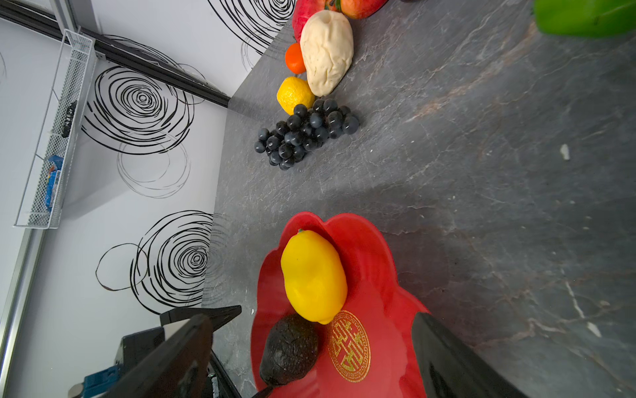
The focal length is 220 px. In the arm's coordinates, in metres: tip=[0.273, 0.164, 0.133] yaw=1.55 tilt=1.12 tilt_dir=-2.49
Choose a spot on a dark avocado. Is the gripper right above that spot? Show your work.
Dark avocado: at (290, 354)
Where the gripper would land: (412, 309)
Error right in the picture ≈ -0.142 m
Error up in the picture ≈ -0.054 m
Picture right, in the arm's axes = (cos(yaw), sin(yaw)) = (cos(1.55), sin(1.55)) = (0.021, 1.000)
Picture up, in the arm's axes = (-sin(yaw), cos(yaw)) = (-1.000, 0.021)
Move = error right × picture right + error up × picture up = -0.142 × (0.021, 1.000) + (-0.054) × (-1.000, 0.021) = (0.051, -0.143) m
Target = tip + move = (0.273, 0.164) + (0.051, -0.143) = (0.324, 0.021) m
Distance to move = √(0.051² + (-0.143)²) = 0.152 m
Lined up (within 0.02 m)? 0.152 ≥ 0.02, so no
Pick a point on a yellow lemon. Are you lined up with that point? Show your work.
Yellow lemon: at (314, 277)
Where the gripper would land: (412, 309)
Error right in the picture ≈ -0.082 m
Error up in the picture ≈ 0.017 m
Picture right, in the arm's axes = (cos(yaw), sin(yaw)) = (cos(1.55), sin(1.55)) = (0.021, 1.000)
Picture up, in the arm's axes = (-sin(yaw), cos(yaw)) = (-1.000, 0.021)
Move = error right × picture right + error up × picture up = -0.082 × (0.021, 1.000) + 0.017 × (-1.000, 0.021) = (-0.019, -0.082) m
Target = tip + move = (0.273, 0.164) + (-0.019, -0.082) = (0.254, 0.082) m
Distance to move = √((-0.019)² + (-0.082)²) = 0.084 m
Lined up (within 0.02 m)? 0.084 ≥ 0.02, so no
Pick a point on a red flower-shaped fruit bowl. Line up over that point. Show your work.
Red flower-shaped fruit bowl: at (367, 362)
Where the gripper would land: (412, 309)
Error right in the picture ≈ -0.076 m
Error up in the picture ≈ -0.054 m
Picture right, in the arm's axes = (cos(yaw), sin(yaw)) = (cos(1.55), sin(1.55)) = (0.021, 1.000)
Picture up, in the arm's axes = (-sin(yaw), cos(yaw)) = (-1.000, 0.021)
Move = error right × picture right + error up × picture up = -0.076 × (0.021, 1.000) + (-0.054) × (-1.000, 0.021) = (0.052, -0.077) m
Target = tip + move = (0.273, 0.164) + (0.052, -0.077) = (0.325, 0.087) m
Distance to move = √(0.052² + (-0.077)²) = 0.093 m
Lined up before moving (within 0.02 m)? 0.093 ≥ 0.02, so no
